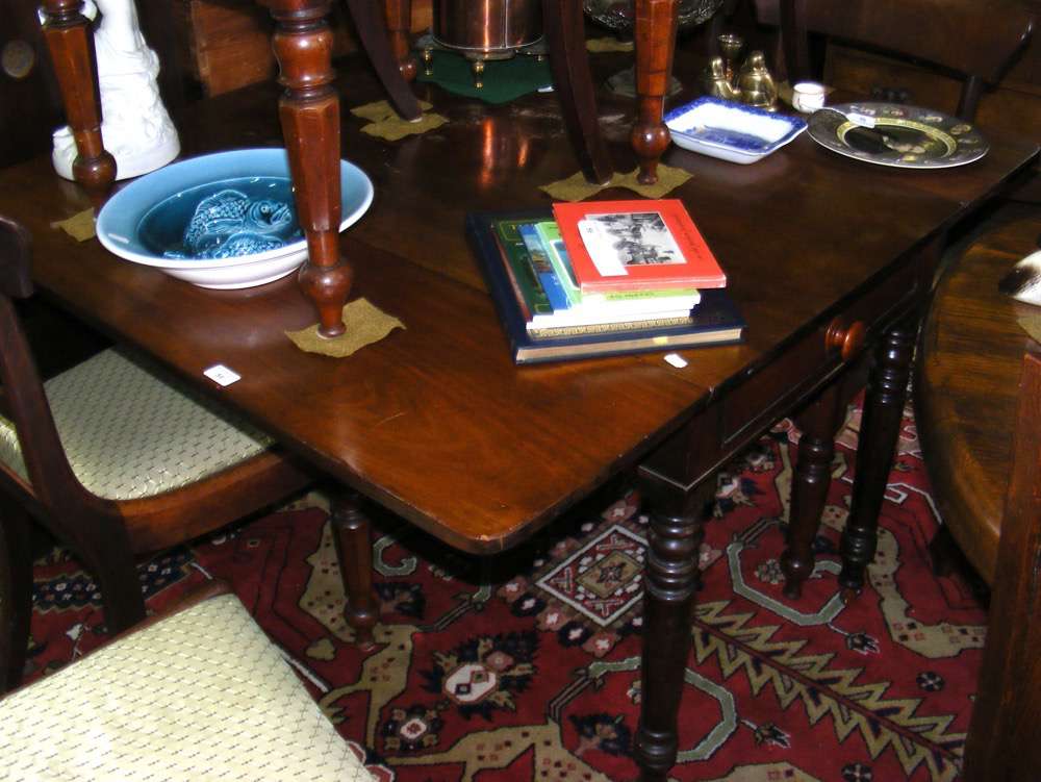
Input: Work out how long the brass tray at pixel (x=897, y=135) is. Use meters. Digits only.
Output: 0.26
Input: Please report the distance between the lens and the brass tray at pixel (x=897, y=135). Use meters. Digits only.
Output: 2.54
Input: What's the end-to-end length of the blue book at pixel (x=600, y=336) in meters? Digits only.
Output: 0.30
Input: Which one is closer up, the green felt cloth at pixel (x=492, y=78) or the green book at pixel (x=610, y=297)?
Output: green book
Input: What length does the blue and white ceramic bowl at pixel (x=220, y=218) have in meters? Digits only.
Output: 0.35
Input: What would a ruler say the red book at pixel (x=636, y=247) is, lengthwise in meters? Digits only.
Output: 0.21
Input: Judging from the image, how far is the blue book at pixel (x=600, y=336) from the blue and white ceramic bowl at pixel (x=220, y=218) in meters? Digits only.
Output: 0.55
